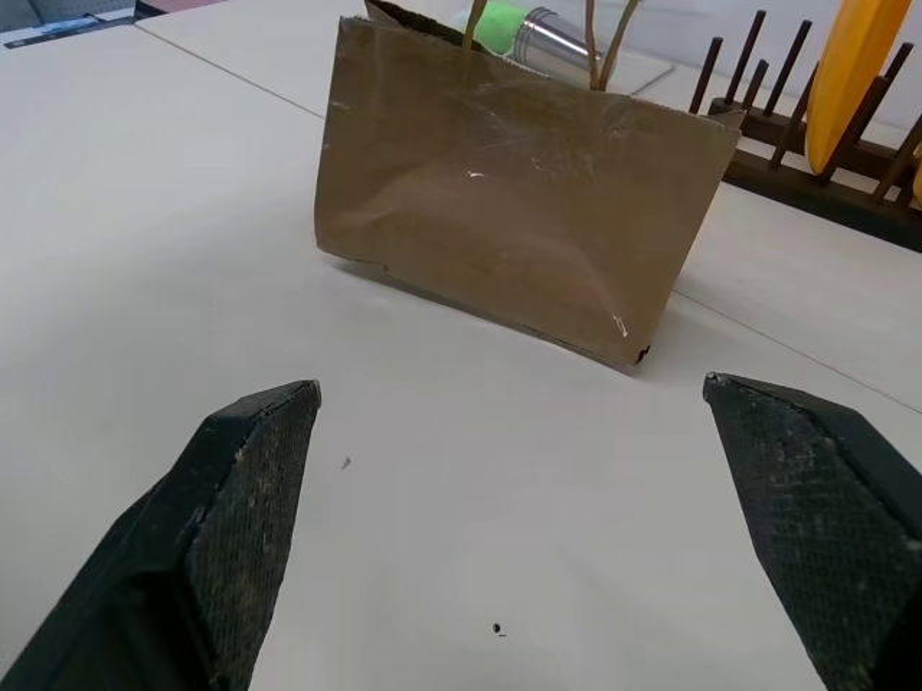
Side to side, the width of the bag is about 0.120 meters.
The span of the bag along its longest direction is 0.191 meters.
